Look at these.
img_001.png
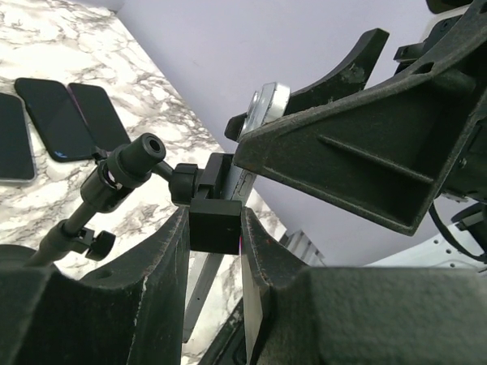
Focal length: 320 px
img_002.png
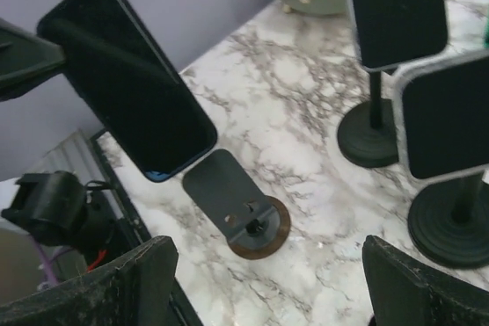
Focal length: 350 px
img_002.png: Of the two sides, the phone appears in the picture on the left.
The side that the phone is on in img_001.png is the left.
